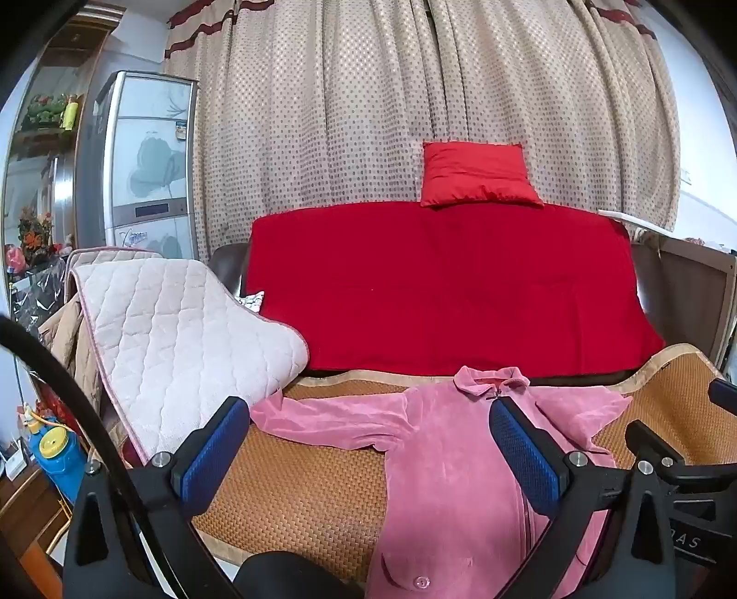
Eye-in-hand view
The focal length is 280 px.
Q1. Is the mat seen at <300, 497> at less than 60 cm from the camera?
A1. Yes

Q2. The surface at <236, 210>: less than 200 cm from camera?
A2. Yes

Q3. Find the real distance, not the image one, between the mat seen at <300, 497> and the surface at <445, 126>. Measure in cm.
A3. 121.4 cm

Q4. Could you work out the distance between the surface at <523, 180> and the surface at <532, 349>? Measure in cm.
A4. 56.5 cm

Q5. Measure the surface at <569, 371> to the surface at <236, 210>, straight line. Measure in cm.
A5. 140.2 cm

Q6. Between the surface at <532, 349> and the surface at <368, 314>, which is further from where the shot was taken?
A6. The surface at <368, 314>

